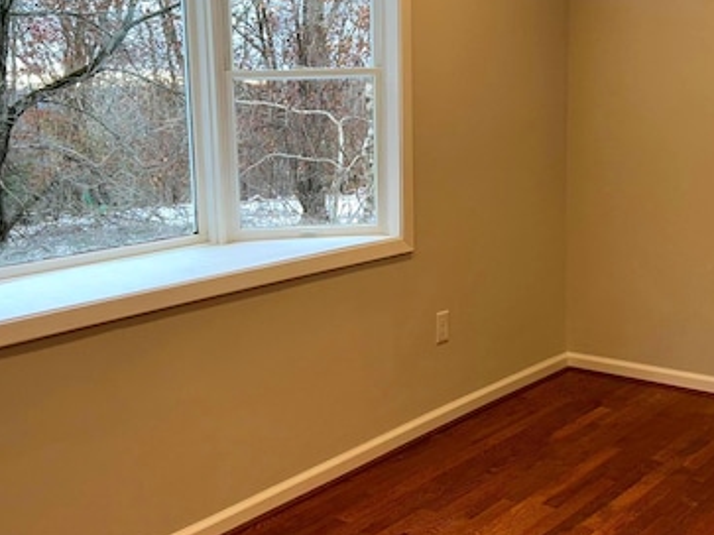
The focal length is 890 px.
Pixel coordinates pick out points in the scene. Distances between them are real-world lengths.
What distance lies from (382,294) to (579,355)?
53.4 inches

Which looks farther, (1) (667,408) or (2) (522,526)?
(1) (667,408)

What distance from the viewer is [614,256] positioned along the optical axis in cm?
382

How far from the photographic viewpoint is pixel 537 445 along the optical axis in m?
3.20

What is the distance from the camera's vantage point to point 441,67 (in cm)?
315

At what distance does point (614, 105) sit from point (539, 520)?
184 centimetres

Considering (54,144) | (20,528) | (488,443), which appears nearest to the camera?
(20,528)

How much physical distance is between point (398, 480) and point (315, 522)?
1.21 feet

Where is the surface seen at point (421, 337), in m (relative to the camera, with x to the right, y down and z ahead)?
(0.24, 0.25, 3.24)

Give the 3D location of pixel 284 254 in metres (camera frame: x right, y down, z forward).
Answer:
(-0.23, -0.04, 2.80)

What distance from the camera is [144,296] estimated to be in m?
2.33

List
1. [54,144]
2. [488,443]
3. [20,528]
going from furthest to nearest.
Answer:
[488,443]
[54,144]
[20,528]

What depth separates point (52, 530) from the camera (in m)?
2.21

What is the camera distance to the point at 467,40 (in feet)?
10.6

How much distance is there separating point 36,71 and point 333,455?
1.51 m

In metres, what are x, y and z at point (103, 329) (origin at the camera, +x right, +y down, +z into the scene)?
(-0.64, 0.16, 2.26)

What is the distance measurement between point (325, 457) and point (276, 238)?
0.76 meters

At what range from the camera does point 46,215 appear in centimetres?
262

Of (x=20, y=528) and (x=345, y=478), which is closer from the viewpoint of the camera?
(x=20, y=528)

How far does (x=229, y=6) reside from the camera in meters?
2.90

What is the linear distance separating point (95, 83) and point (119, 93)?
81mm

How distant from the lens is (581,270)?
3931 mm

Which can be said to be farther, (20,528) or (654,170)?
(654,170)
